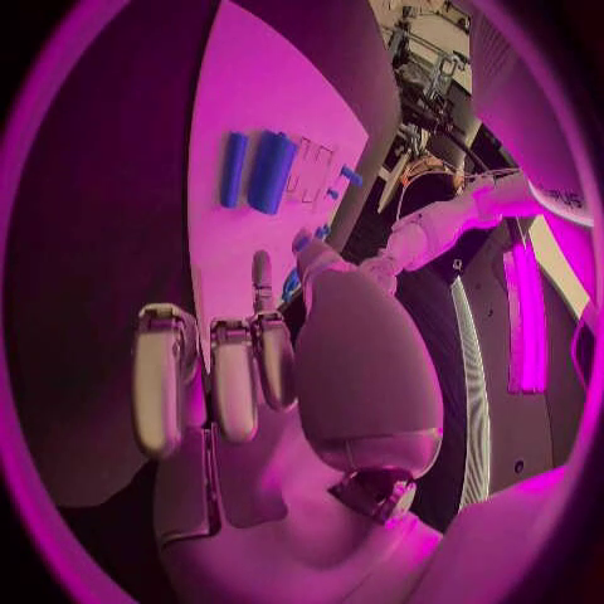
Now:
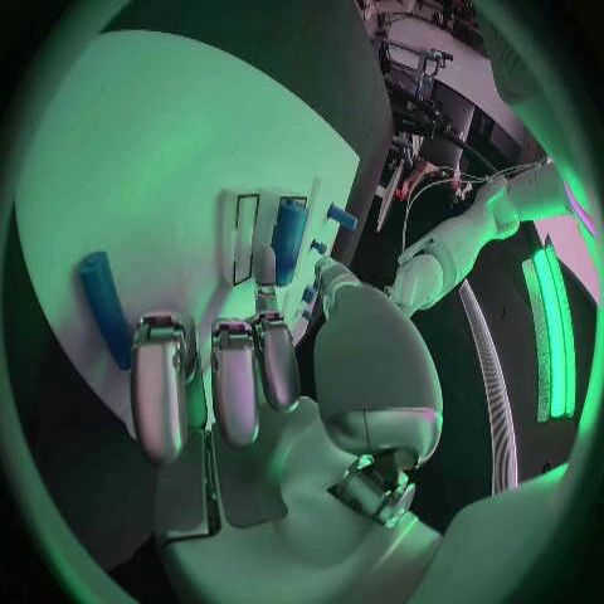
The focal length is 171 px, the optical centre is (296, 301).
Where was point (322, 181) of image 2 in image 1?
[340, 145]
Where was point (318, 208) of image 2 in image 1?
[335, 163]
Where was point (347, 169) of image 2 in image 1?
[357, 141]
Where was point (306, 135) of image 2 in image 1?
[336, 111]
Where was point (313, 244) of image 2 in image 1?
[329, 191]
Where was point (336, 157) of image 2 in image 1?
[351, 130]
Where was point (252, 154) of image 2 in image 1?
[308, 114]
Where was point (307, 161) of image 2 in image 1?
[334, 128]
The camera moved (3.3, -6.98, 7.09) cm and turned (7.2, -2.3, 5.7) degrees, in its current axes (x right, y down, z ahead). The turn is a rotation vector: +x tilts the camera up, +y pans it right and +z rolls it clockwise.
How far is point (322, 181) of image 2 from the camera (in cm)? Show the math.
Same point in image 1: (340, 145)
Lens distortion: too large to triangulate
Depth ~ 18.8 cm
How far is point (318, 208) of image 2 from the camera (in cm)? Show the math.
Same point in image 1: (335, 163)
Lens distortion: too large to triangulate
Depth ~ 20.9 cm
